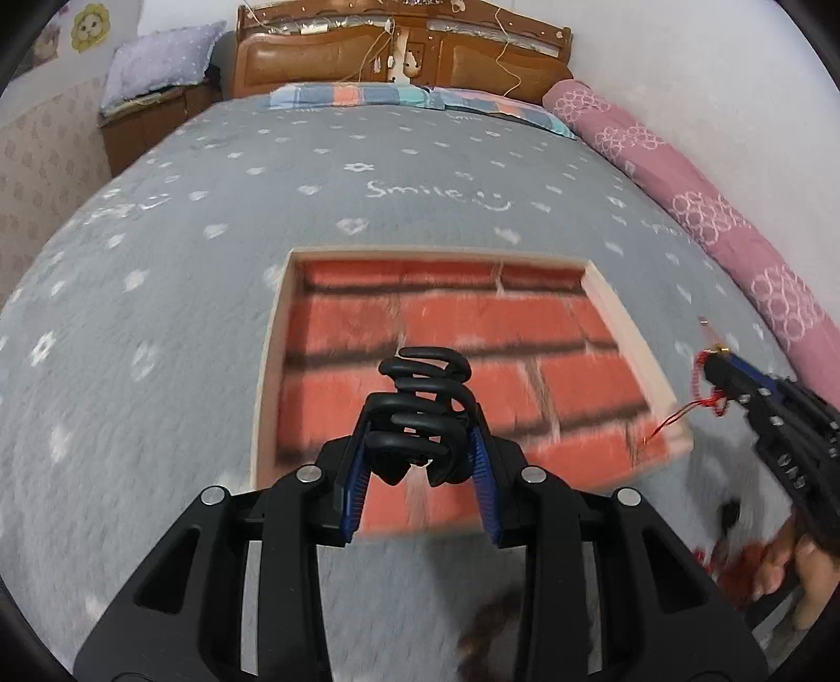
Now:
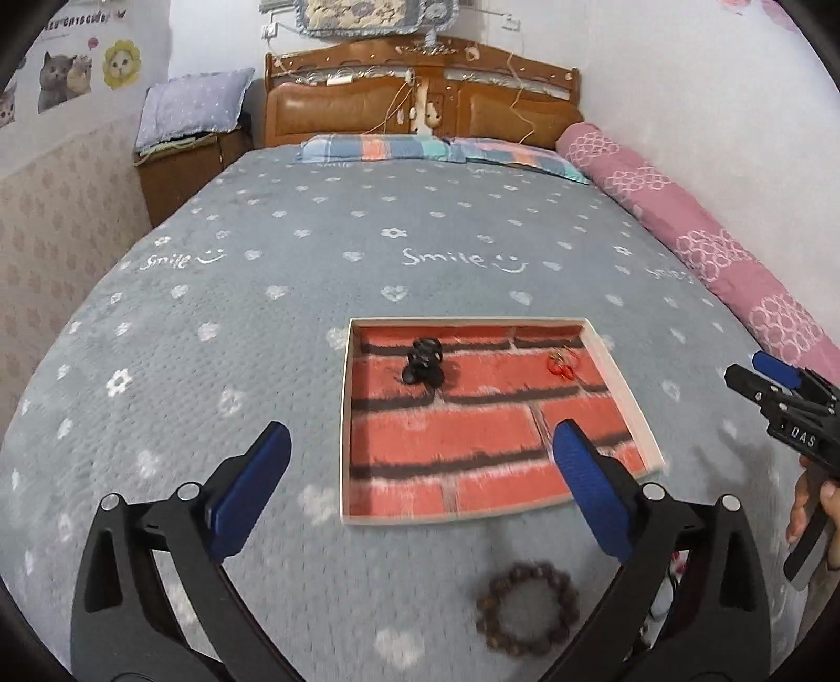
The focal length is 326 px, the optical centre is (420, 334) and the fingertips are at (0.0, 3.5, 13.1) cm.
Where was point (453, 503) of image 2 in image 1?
[422, 510]
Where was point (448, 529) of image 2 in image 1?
[415, 546]
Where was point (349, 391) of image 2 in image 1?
[280, 340]
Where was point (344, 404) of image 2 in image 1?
[268, 357]
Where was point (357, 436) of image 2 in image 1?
[288, 403]
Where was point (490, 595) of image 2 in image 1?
[475, 633]
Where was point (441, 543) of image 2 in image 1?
[405, 564]
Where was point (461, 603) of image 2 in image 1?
[436, 644]
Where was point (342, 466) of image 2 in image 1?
[256, 446]
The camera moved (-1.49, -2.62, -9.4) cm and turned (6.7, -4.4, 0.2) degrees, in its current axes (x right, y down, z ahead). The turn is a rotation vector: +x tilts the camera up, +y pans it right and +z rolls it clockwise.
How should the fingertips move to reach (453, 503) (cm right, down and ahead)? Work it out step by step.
Same point in image 1: (422, 510)
Lens distortion: too large to triangulate
Estimated depth ≈ 26.5 cm
Right of the camera ≈ 3.0 cm
Down from the camera ≈ 15.4 cm
Offset = (right, down, depth) - fingertips = (3.0, 15.4, 26.5) - (0.0, 3.5, 13.1) = (3.0, 11.9, 13.4) cm
Is that point where the fingertips would close? no
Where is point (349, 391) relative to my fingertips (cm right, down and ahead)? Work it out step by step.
Same point in image 1: (280, 340)
Lens distortion: too large to triangulate
Estimated depth ≈ 33.3 cm
Right of the camera ≈ -7.5 cm
Down from the camera ≈ 6.0 cm
Offset = (right, down, depth) - fingertips = (-7.5, 6.0, 33.3) - (0.0, 3.5, 13.1) = (-7.5, 2.5, 20.2) cm
Is that point where the fingertips would close? no
